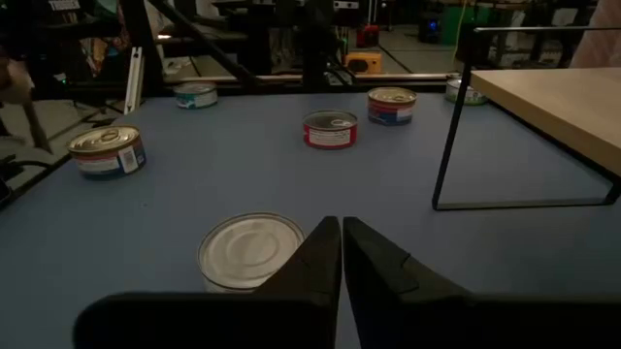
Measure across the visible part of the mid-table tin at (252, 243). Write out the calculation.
Real span ≈ 8.2 cm
Opposite edges: (205, 282), (285, 217)
Apparent span = √((285 - 205)² + (282 - 217)²) = 103 px
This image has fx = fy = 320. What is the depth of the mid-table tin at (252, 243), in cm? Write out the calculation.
Distance = focal length · real span / apparent span = 320 · 8.2 / 103 = 25.5 cm
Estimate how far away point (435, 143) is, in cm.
47.9
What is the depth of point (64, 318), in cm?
23.6
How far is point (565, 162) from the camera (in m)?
0.43
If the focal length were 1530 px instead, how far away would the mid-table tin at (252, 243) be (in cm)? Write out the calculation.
Distance = focal length · real span / apparent span = 1530 · 8.2 / 103 = 121.8 cm
